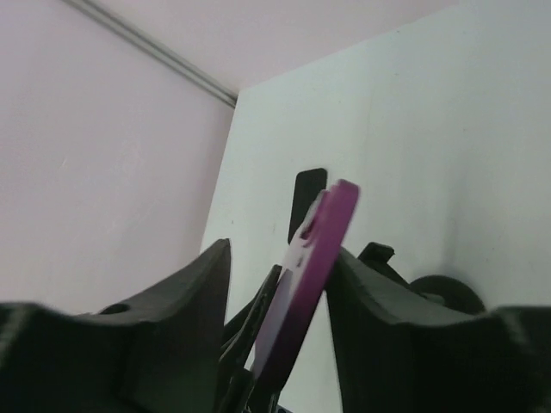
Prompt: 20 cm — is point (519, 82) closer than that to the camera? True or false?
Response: False.

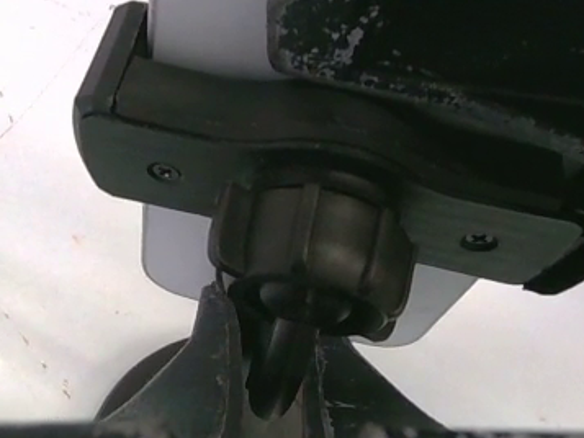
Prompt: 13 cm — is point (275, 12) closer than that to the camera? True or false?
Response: True.

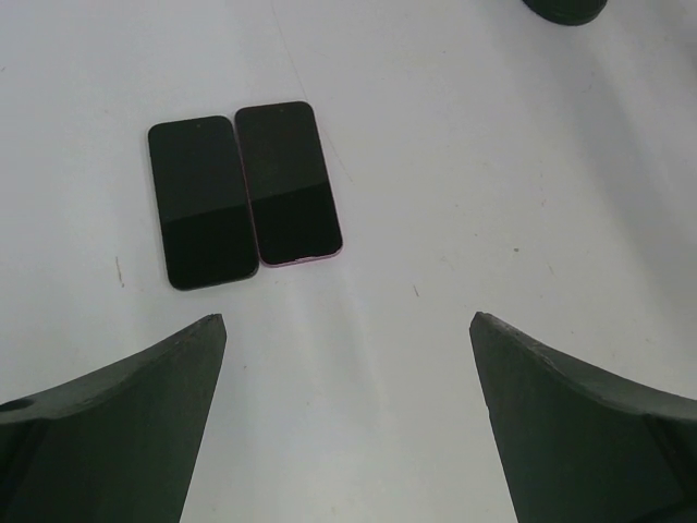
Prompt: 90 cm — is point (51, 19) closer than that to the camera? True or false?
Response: True.

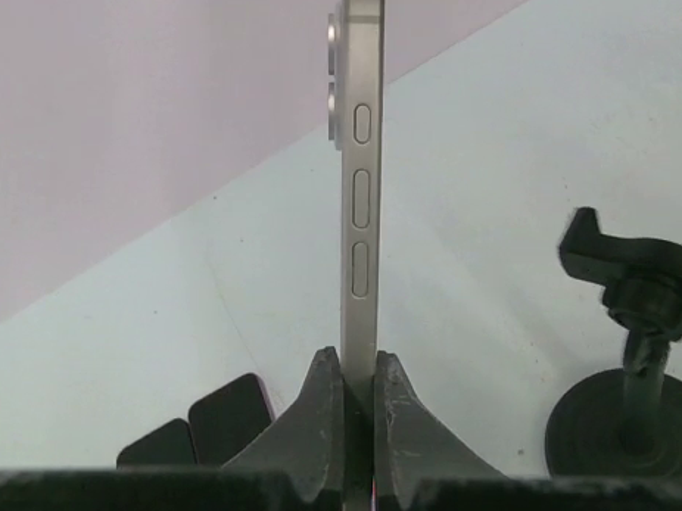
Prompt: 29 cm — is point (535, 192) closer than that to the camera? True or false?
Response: False.

